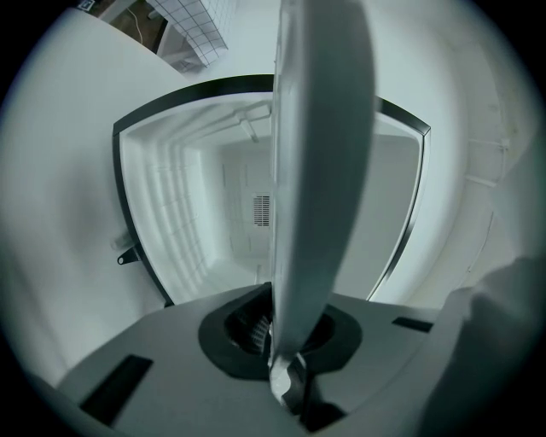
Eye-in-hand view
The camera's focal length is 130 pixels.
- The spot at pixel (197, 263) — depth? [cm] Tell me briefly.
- About 30.3 centimetres.
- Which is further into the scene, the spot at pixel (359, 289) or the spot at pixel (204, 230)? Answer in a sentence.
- The spot at pixel (204, 230) sits farther back.
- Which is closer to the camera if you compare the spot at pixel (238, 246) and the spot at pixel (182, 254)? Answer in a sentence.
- It looks like the spot at pixel (182, 254) is nearer.
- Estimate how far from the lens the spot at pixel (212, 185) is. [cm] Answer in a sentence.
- It's about 32.3 centimetres away.
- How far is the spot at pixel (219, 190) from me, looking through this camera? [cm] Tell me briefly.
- About 33.0 centimetres from the camera.
